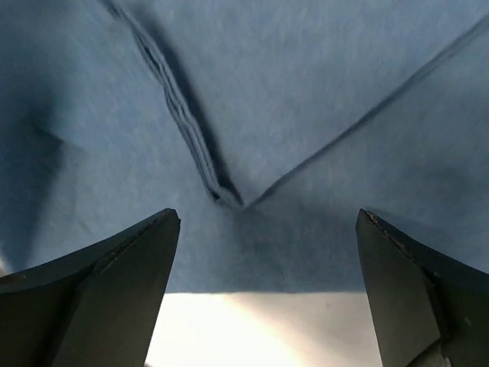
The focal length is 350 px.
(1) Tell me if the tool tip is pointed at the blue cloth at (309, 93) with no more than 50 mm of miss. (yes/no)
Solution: yes
